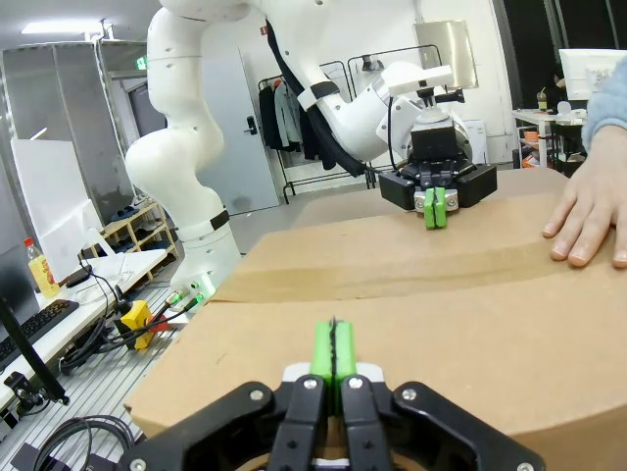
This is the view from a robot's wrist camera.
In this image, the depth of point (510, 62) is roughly 10.4 ft.
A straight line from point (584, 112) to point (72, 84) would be 14.5 ft long.
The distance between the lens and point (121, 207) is 10.2 ft.
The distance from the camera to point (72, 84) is 8.0 ft.
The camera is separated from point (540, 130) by 7.4 ft.
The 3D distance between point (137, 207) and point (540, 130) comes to 11.7 ft.
